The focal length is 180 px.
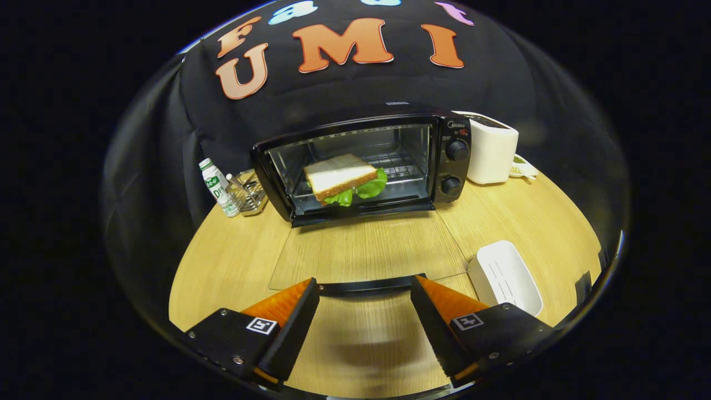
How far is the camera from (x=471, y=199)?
328 millimetres

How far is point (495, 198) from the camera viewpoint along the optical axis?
31.9 cm

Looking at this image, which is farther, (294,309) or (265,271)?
(265,271)

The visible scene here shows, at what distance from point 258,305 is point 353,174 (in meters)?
0.218

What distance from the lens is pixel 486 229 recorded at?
265 mm

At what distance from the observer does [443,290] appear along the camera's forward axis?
0.110 meters

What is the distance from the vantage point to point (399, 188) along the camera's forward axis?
0.325 metres

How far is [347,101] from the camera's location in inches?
20.93

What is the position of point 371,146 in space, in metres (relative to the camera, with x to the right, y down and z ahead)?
(0.026, -0.175, 0.432)

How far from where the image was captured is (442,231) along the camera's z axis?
0.922ft

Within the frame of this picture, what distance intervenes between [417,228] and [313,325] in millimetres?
237

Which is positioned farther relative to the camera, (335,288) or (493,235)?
(493,235)

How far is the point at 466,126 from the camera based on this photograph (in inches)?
7.93

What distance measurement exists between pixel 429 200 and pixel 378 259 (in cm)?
14.3

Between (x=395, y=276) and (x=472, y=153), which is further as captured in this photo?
(x=472, y=153)

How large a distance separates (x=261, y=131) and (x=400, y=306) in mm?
788

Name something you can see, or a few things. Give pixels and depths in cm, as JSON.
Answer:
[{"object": "white rectangular dish", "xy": [505, 276], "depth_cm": 15.2}, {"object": "metal rack", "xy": [249, 193], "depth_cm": 35.0}, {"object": "black toaster oven", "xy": [451, 161], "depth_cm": 24.2}, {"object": "small bottle", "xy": [218, 187], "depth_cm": 32.6}, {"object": "white toaster", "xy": [491, 154], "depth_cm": 28.8}]

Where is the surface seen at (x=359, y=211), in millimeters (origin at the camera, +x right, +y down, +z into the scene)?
(-3, 9, 304)
